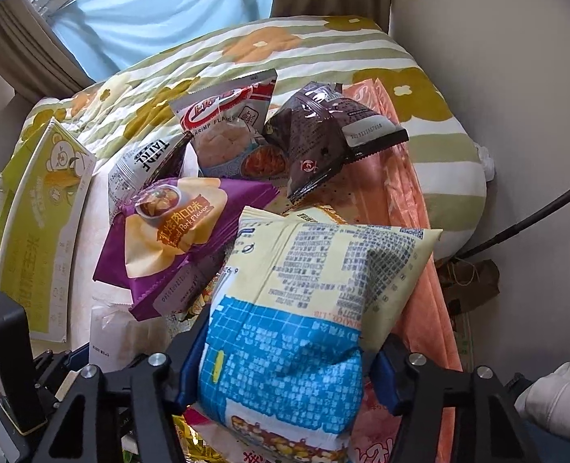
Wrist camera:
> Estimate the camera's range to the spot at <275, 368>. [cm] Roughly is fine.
7
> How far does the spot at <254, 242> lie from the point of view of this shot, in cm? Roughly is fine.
11
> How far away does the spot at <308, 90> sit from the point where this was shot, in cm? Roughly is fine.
20
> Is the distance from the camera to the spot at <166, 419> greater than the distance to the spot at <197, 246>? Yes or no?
No.
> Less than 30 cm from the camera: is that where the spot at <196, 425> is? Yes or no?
Yes.
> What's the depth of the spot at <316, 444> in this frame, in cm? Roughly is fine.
6
